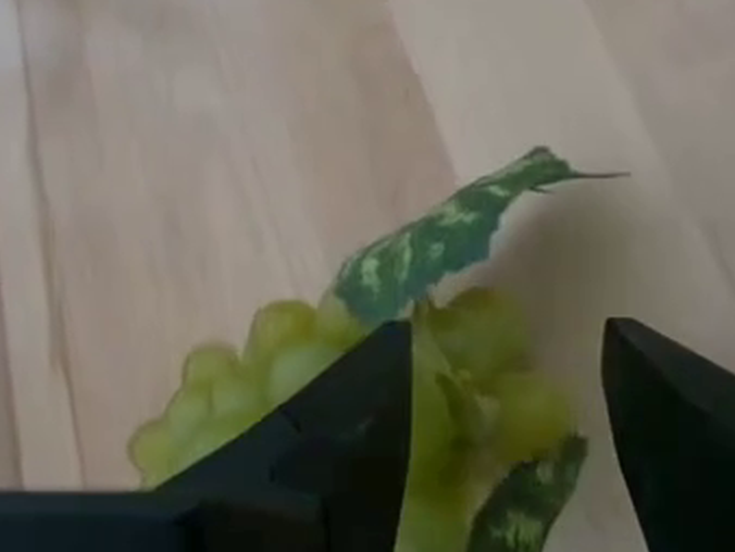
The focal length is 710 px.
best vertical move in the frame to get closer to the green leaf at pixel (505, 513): down
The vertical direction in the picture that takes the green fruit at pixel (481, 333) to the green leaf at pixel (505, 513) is down.
